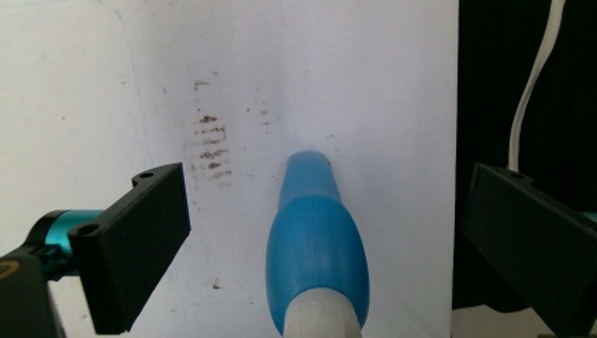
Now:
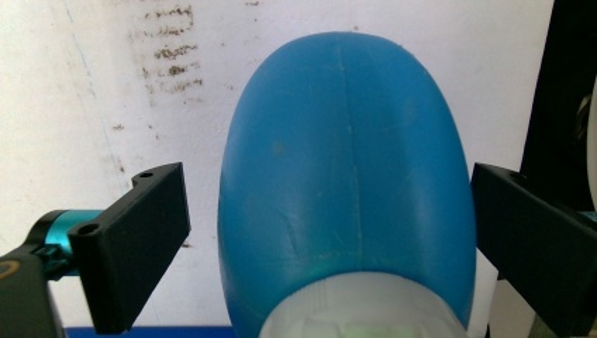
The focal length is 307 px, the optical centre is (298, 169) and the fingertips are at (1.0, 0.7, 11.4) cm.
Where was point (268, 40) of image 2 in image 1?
[275, 145]
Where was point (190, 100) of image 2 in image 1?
[222, 184]
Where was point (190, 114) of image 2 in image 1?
[222, 194]
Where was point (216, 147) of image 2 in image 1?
[240, 215]
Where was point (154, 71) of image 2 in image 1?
[198, 166]
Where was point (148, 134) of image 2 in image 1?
[193, 207]
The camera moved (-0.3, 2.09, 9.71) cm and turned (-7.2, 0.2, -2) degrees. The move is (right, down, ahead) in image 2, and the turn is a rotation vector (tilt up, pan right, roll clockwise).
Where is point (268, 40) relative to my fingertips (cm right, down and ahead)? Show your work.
In image 1: (275, 145)
Lens distortion: small
Without the rotation = (275, 145) rotated by (7.2, -0.2, 2) degrees = (275, 105)
Shift in y = 105 − 40 = 65 px
Pixels from centre = 105 − 169 = -64 px
Depth = (focal length × move down − pixels from centre × move ahead) / shift = (307 × 2.09 − (-64) × 9.71) / 65 = (641.63 − (-621.44)) / 65 = 1263.07 / 65 = 19.4 cm
Right of the camera = (x − centre x) × depth / focal length = (268 − 298) × 19.4 / 307 = -1.9 cm
Down from the camera = (y − centre y) × depth / focal length = (40 − 169) × 19.4 / 307 = -8.2 cm
Offset = (right, down, depth) − fingertips = (-1.9, -8.2, 19.4) − (1.0, 0.7, 11.4) = (-2.9, -8.9, 8.0) cm
Between the fingers? no
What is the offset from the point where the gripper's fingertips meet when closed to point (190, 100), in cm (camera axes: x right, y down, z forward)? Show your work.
In image 1: (222, 184)
Lens distortion: small
Without the rotation = (222, 184) rotated by (7.2, -0.2, 2) degrees = (221, 143)
Shift in y = 143 − 100 = 43 px
Pixels from centre = 143 − 169 = -26 px
Depth = (focal length × move down − pixels from centre × move ahead) / shift = (307 × 2.09 − (-26) × 9.71) / 43 = (641.63 − (-252.46)) / 43 = 894.09 / 43 = 20.8 cm
Right of the camera = (x − centre x) × depth / focal length = (190 − 298) × 20.8 / 307 = -7.3 cm
Down from the camera = (y − centre y) × depth / focal length = (100 − 169) × 20.8 / 307 = -4.7 cm
Offset = (right, down, depth) − fingertips = (-7.3, -4.7, 20.8) − (1.0, 0.7, 11.4) = (-8.3, -5.4, 9.4) cm
Between the fingers? no
